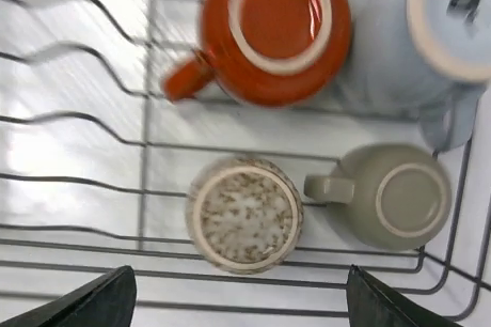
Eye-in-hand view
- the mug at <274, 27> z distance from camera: 19.7 cm
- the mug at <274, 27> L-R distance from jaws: 1.4 cm right
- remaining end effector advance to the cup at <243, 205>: 7.4 cm
